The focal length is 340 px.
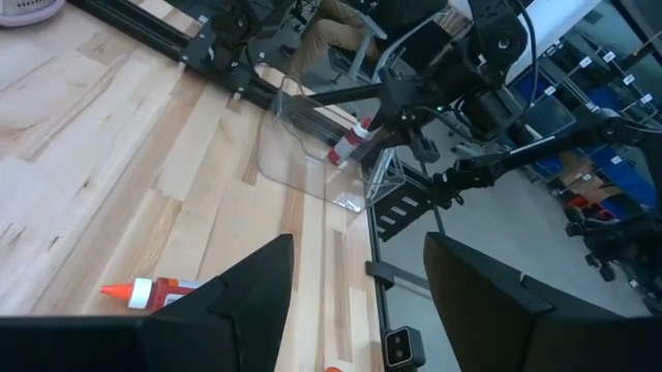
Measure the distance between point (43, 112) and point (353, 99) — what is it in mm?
482

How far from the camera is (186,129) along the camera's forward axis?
51.9 cm

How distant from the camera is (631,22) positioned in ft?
13.372

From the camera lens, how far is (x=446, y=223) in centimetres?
285.5

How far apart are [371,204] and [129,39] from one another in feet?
1.747

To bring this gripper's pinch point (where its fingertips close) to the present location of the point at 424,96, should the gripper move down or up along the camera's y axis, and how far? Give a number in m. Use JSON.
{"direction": "up", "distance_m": 0.166}

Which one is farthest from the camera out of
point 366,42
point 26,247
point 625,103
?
point 625,103

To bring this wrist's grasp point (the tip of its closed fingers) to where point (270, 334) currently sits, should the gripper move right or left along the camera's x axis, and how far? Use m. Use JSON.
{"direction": "left", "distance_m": 0.025}

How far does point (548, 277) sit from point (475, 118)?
3.710 metres

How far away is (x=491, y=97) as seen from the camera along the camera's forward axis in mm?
488

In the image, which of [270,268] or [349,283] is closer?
[270,268]

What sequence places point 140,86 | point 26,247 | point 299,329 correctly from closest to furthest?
point 26,247, point 299,329, point 140,86

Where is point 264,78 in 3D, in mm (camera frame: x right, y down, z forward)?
(-155, -252, 754)

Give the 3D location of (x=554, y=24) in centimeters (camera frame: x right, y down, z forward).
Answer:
(278.8, -208.0, 416.2)

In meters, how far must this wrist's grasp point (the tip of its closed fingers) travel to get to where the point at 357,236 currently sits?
0.501

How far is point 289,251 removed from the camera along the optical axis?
9.5cm

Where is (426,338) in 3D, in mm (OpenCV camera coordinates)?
(518, 824, 1844)

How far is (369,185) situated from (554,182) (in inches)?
228.65

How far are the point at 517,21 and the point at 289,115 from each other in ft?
1.403

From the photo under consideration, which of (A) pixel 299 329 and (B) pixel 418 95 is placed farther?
(B) pixel 418 95

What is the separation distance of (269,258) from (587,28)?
570.2cm

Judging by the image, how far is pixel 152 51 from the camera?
0.587 meters

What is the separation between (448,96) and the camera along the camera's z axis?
514 mm

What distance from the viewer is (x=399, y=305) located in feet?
6.177

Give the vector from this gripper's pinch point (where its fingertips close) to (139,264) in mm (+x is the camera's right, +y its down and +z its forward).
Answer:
(-217, 61, 246)

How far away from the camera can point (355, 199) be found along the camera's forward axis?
0.666 metres
